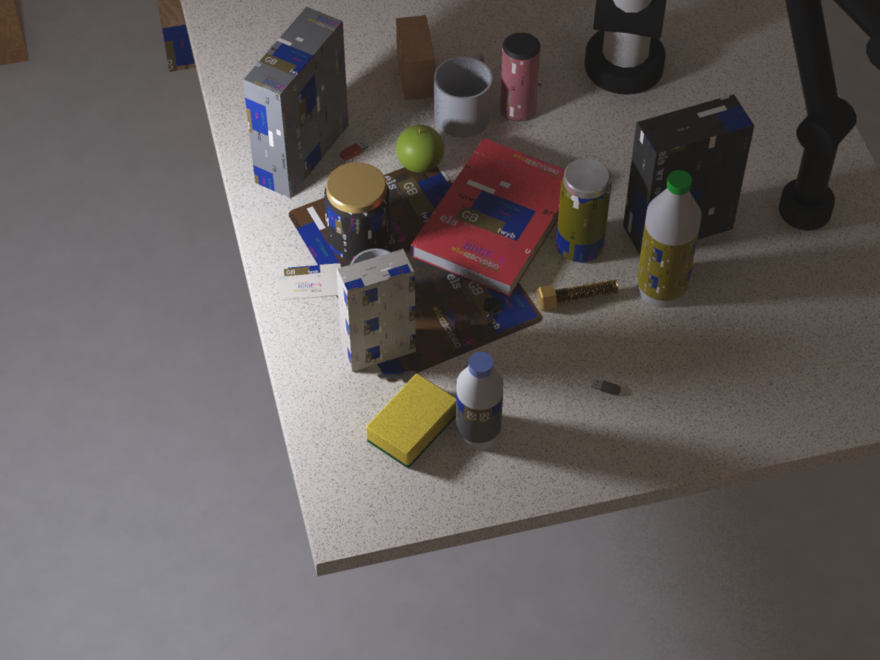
Q1. Between the key @ (491, 308) and the book @ (493, 218), what's the distance in metres?
A1. 0.14

Q2. The USB stick @ (353, 150) is how far from the box @ (297, 101) in metres?
A2. 0.18

Q3. the USB stick @ (353, 150) vs the point at (605, 540), which is further away
A3. point at (605, 540)

Q4. For this image, determine the depth of the point at (427, 578). (Unit: metres)
A4. 3.07

Q5. Is distance camera to the key @ (491, 308) smaller than 1.6m? True or false?
A5. false

Q6. Would you say the point at (90, 636) or the box @ (297, 101) is farther from the camera?
A6. point at (90, 636)

Q7. Camera-to-point at (199, 113) range in metres?
A7. 3.70

Q8. Say the depth of the book @ (493, 218). (Unit: metres)
A8. 2.50

